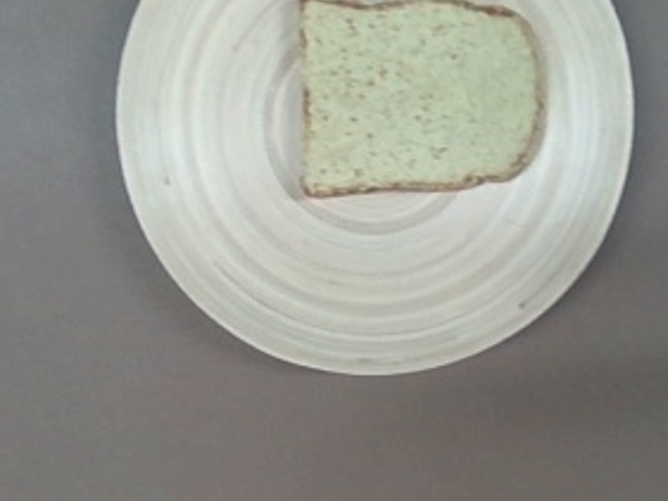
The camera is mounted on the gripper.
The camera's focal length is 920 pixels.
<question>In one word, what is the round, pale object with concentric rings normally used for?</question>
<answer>Serving</answer>
<question>Estimate depth: the plate at 217,210.</question>
<answer>0.574 metres</answer>
<question>0.4 metres — is the surface at 74,58 closer than that to the camera?</question>
<answer>No</answer>
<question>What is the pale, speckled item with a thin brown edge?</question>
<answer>It is a slice of bread.</answer>
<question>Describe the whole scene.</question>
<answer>A slice of bread with a brown crust lies on a round, whitish plate with concentric rings. The plate sits on a plain grey surface, and its top edge is cut off by the frame. Nothing else is on the surface.</answer>
<question>Estimate depth: the surface at 198,328.</question>
<answer>0.605 metres</answer>
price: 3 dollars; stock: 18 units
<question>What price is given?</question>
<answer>3 dollars</answer>
<question>Where along the depth axis is the toast at 417,96, counting from the camera?</question>
<answer>0.557 metres</answer>
